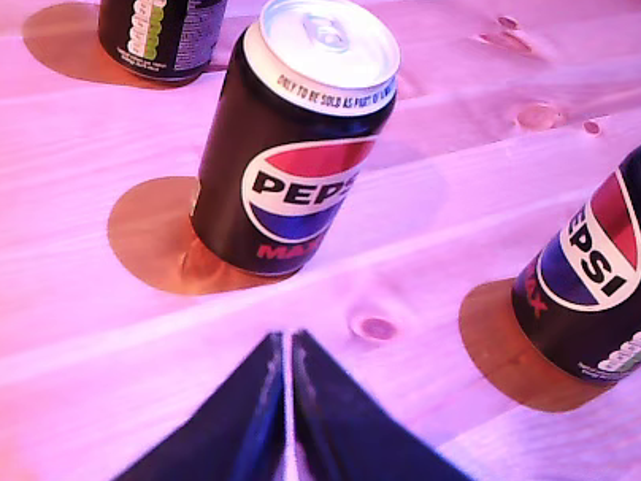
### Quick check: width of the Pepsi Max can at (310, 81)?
61 millimetres

